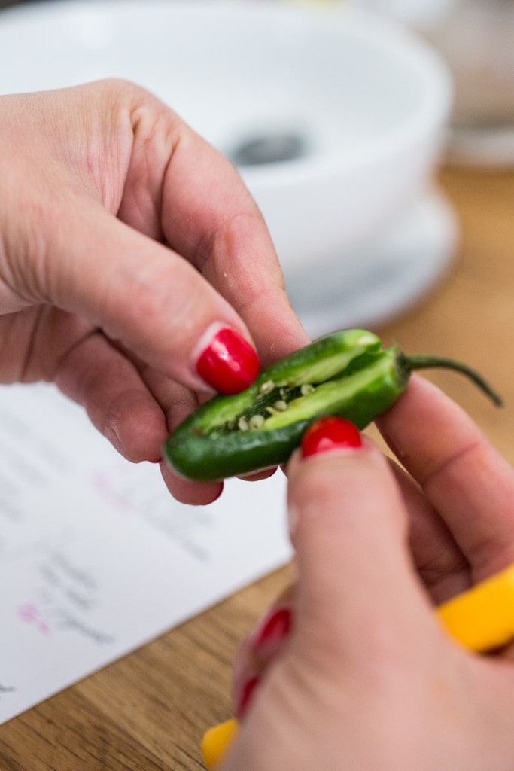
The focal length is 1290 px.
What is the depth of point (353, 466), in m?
0.268
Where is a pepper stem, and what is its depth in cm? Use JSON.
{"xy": [454, 366], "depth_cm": 31.5}
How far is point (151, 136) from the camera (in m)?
0.348
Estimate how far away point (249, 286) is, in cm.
33.8
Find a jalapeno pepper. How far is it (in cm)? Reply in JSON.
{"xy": [296, 403], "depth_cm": 30.7}
